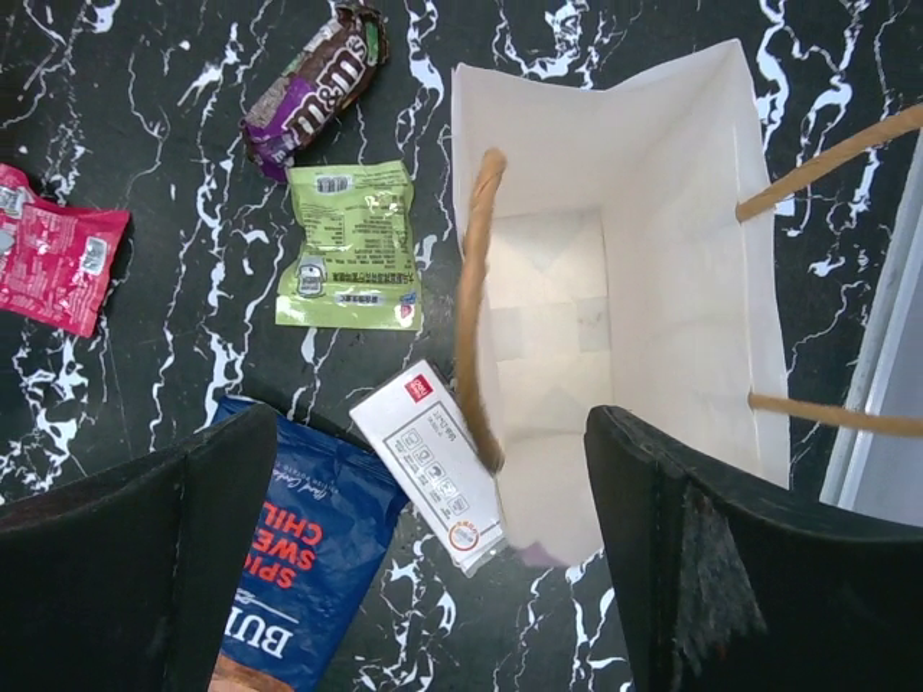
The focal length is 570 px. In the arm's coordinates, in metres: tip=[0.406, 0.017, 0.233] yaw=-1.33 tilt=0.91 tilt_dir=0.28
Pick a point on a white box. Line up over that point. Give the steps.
White box: pixel (411, 421)
Spot straight below the gripper: (454, 390)
Gap right in the image ≈ -0.024 m
Gap up in the image ≈ -0.019 m
Image right, in the arm's axes = (cos(yaw), sin(yaw)) = (cos(-1.33), sin(-1.33)) = (0.238, -0.971)
Image up, in the arm's axes = (-sin(yaw), cos(yaw)) = (0.971, 0.238)
Move = gap right × image right + gap up × image up = -0.024 × (0.238, -0.971) + (-0.019) × (0.971, 0.238) = (-0.024, 0.019) m
New position = tip + move = (0.406, 0.017) + (-0.024, 0.019) = (0.382, 0.036) m
Length of the move = √((-0.024)² + 0.019²) = 0.031 m
Lined up already (within 0.02 m)? 0.031 ≥ 0.02, so no
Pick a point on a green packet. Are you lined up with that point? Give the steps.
Green packet: pixel (354, 277)
Spot straight below the gripper: (454, 390)
Gap right in the image ≈ -0.063 m
Gap up in the image ≈ 0.068 m
Image right, in the arm's axes = (cos(yaw), sin(yaw)) = (cos(-1.33), sin(-1.33)) = (0.238, -0.971)
Image up, in the arm's axes = (-sin(yaw), cos(yaw)) = (0.971, 0.238)
Move = gap right × image right + gap up × image up = -0.063 × (0.238, -0.971) + 0.068 × (0.971, 0.238) = (0.051, 0.077) m
New position = tip + move = (0.406, 0.017) + (0.051, 0.077) = (0.457, 0.094) m
Length of the move = √(0.051² + 0.077²) = 0.092 m
Lined up (within 0.02 m)? 0.092 ≥ 0.02, so no
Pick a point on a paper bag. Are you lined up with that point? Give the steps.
Paper bag: pixel (613, 303)
Spot straight below the gripper: (454, 390)
Gap right in the image ≈ 0.099 m
Gap up in the image ≈ 0.054 m
Image right, in the arm's axes = (cos(yaw), sin(yaw)) = (cos(-1.33), sin(-1.33)) = (0.238, -0.971)
Image up, in the arm's axes = (-sin(yaw), cos(yaw)) = (0.971, 0.238)
Move = gap right × image right + gap up × image up = 0.099 × (0.238, -0.971) + 0.054 × (0.971, 0.238) = (0.076, -0.083) m
New position = tip + move = (0.406, 0.017) + (0.076, -0.083) = (0.482, -0.066) m
Length of the move = √(0.076² + (-0.083)²) = 0.113 m
Lined up (within 0.02 m)? 0.113 ≥ 0.02, so no
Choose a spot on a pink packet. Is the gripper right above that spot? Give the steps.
Pink packet: pixel (55, 248)
Spot straight below the gripper: (454, 390)
Gap right in the image ≈ -0.253 m
Gap up in the image ≈ 0.087 m
Image right, in the arm's axes = (cos(yaw), sin(yaw)) = (cos(-1.33), sin(-1.33)) = (0.238, -0.971)
Image up, in the arm's axes = (-sin(yaw), cos(yaw)) = (0.971, 0.238)
Move = gap right × image right + gap up × image up = -0.253 × (0.238, -0.971) + 0.087 × (0.971, 0.238) = (0.024, 0.266) m
New position = tip + move = (0.406, 0.017) + (0.024, 0.266) = (0.430, 0.283) m
Length of the move = √(0.024² + 0.266²) = 0.267 m
Lined up (within 0.02 m)? 0.267 ≥ 0.02, so no
